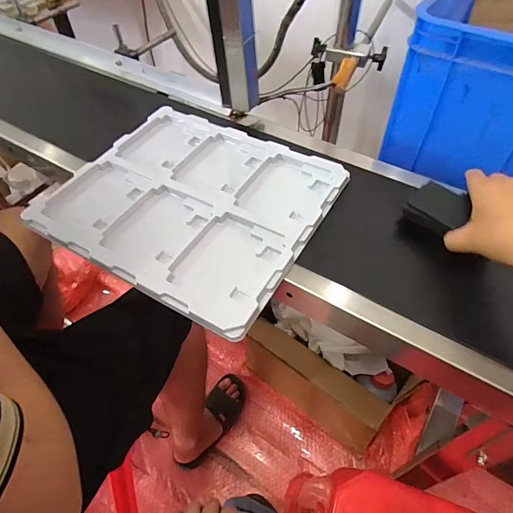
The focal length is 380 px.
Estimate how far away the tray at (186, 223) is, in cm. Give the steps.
Opposite edges: (39, 194), (257, 318)
Physical span ≈ 32.0 cm
Span in the image = √((257 − 39)² + (318 − 194)²) = 251 px
Depth = focal length × physical span ÷ span in the image = 380 × 32.0 ÷ 251 = 48.4 cm
